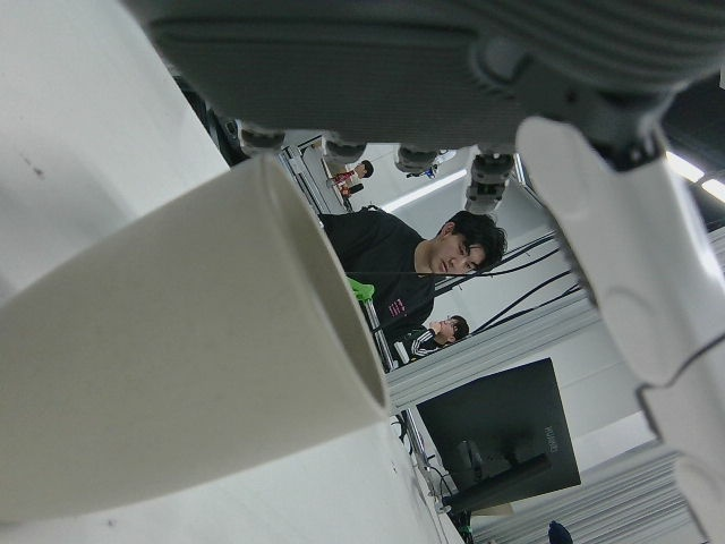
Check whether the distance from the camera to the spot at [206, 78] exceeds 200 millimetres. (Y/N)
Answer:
N
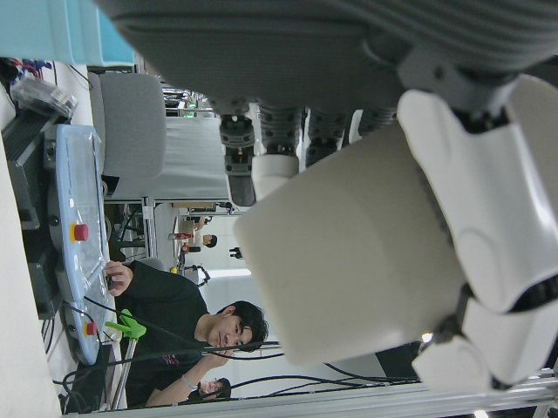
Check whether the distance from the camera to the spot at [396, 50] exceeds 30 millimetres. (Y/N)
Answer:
Y
